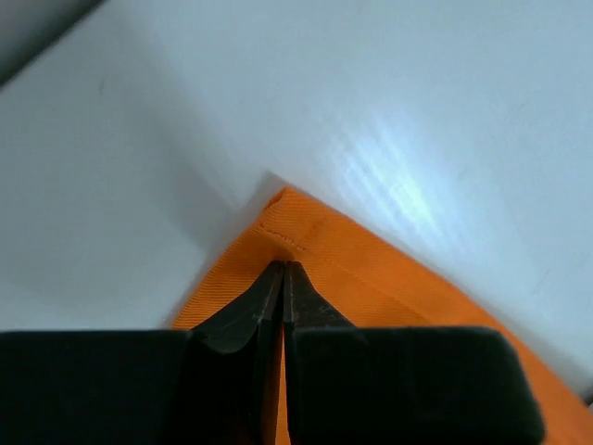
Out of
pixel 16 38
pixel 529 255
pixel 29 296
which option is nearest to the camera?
pixel 16 38

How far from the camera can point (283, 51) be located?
0.410 feet

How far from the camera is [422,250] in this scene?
16.2 centimetres

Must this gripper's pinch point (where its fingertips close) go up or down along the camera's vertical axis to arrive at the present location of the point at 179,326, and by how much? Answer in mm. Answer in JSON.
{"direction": "down", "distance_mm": 25}

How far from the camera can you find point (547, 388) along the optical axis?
0.662 ft

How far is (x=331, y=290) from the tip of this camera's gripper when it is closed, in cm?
2.3

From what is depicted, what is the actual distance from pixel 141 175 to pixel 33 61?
1.85 inches

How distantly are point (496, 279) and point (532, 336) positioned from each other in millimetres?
48

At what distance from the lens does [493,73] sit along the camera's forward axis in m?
0.140

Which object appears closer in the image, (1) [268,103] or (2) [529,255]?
(1) [268,103]

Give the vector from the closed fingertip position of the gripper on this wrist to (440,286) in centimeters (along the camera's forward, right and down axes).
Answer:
(1.9, 7.2, 1.1)

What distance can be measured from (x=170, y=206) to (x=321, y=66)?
0.247ft

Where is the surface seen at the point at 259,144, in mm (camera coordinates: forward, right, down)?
(135, -15, -31)

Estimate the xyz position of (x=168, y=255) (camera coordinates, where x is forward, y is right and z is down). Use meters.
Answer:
(0.144, -0.052, 0.011)

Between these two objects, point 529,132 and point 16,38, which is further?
point 529,132

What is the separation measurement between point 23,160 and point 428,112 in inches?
5.84

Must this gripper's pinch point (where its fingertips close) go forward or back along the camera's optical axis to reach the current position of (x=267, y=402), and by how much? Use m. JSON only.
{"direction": "back", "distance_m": 0.077}

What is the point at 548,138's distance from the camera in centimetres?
15.4

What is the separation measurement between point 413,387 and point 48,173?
0.461 ft

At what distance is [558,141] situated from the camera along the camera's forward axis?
15.5 cm

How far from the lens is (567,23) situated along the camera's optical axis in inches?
5.45

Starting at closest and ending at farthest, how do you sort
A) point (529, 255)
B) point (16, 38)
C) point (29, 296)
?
1. point (16, 38)
2. point (29, 296)
3. point (529, 255)

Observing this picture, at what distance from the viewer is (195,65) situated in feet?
0.401

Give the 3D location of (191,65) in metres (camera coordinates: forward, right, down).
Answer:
(0.122, -0.036, -0.055)

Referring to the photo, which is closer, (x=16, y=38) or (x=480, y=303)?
(x=16, y=38)

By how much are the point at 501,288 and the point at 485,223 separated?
38 mm

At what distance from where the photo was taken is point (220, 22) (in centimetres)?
11.9
